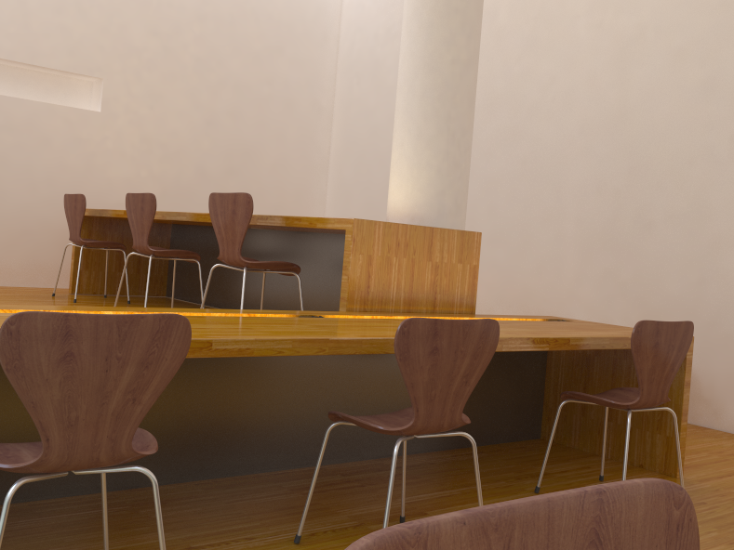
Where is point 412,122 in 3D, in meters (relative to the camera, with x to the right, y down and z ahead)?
(0.24, -0.80, 4.27)

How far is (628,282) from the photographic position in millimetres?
5239

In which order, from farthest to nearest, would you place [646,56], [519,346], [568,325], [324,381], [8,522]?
[646,56] > [568,325] > [324,381] > [519,346] > [8,522]

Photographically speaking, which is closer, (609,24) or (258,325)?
(258,325)

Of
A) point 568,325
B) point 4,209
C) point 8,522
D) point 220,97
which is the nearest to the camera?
point 8,522

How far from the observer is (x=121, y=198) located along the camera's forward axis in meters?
6.49

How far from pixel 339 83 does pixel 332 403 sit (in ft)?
16.3

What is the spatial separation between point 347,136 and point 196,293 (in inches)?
95.5

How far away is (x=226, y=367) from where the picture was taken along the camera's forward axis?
9.70 feet

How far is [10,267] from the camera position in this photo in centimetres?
600

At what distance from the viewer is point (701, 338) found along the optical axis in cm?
486

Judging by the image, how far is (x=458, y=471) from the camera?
132 inches

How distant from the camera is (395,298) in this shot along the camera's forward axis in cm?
352

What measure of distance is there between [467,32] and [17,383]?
10.9 ft

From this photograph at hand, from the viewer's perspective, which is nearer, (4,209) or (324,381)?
(324,381)

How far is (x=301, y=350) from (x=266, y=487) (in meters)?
0.86

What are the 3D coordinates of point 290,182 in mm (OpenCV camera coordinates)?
(-696, -845, 7486)

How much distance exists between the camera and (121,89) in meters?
6.41

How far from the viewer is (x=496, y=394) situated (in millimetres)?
3883

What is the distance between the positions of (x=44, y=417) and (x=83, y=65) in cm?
523

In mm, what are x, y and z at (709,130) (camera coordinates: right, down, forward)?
(2012, -851, 4860)

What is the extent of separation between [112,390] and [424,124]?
2.90 metres

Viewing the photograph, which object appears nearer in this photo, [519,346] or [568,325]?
[519,346]
